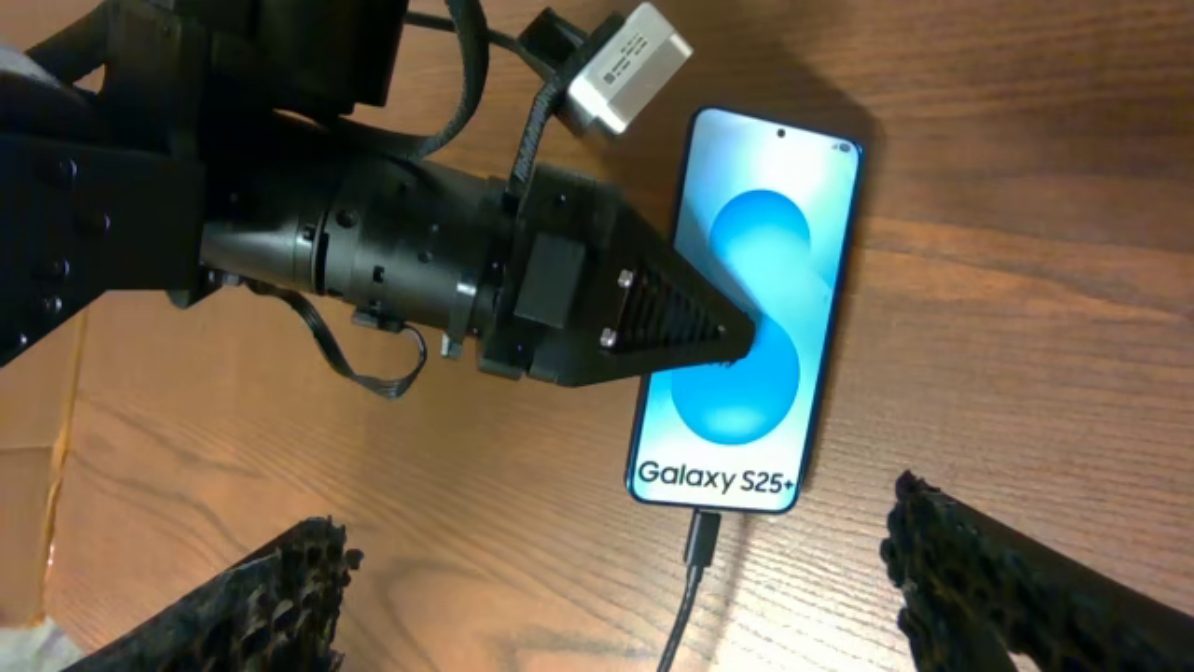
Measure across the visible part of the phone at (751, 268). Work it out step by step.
Actual size ~ 15.7 cm
Endpoints: (709, 506), (778, 124)
Apparent size = sqrt((778 - 709)**2 + (506 - 124)**2) = 388 px
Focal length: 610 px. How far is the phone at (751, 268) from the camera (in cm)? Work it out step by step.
Depth = focal length * actual size / apparent size = 610 * 15.7 / 388 = 24.7 cm
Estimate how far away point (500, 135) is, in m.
0.381
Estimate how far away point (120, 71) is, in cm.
16.5
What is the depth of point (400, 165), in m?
0.194
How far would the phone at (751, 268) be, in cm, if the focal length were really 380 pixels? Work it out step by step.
Depth = focal length * actual size / apparent size = 380 * 15.7 / 388 = 15.4 cm
